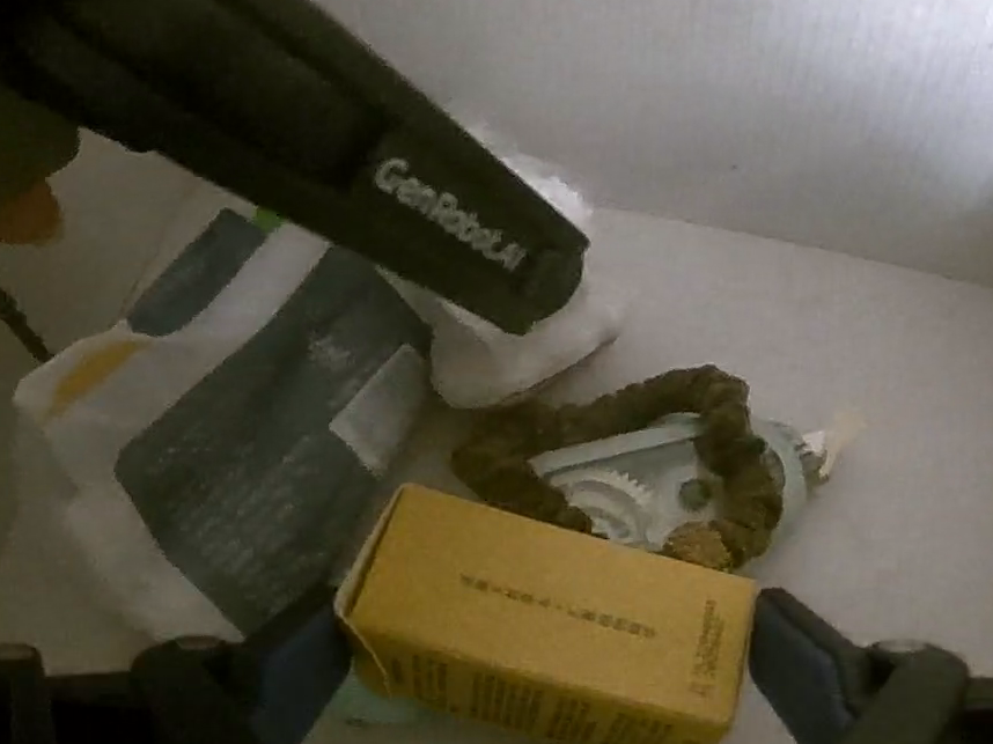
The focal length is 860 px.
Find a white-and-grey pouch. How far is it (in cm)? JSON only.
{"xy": [250, 458], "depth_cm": 17.6}
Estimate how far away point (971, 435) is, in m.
0.218
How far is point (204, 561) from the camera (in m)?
0.167
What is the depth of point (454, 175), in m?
0.095
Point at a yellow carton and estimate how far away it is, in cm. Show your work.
Location: (563, 643)
Edge pixels: (346, 575), (741, 686)
Size in pixels = √((741 − 346)² + (686 − 575)²) = 410 px
Actual size ≈ 6.3 cm
Depth = focal length × actual size / size in pixels = 860 × 6.3 / 410 = 13.2 cm
